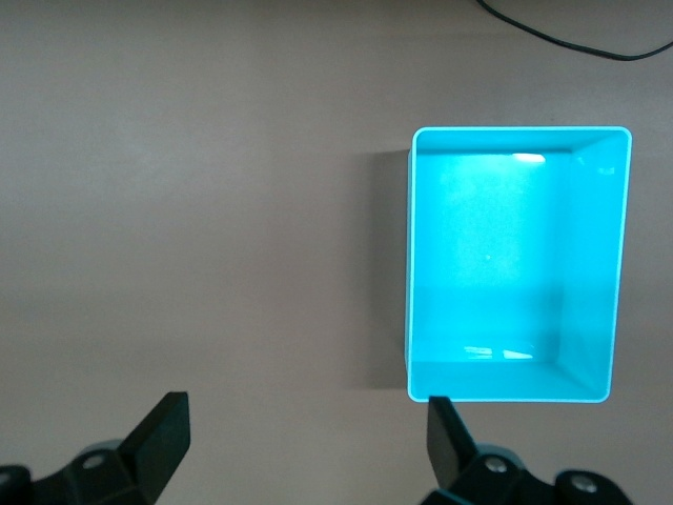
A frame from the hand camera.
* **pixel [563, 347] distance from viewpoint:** 22.6 inches.
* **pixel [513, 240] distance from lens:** 22.1 inches.
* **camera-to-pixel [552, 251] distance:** 22.1 inches.
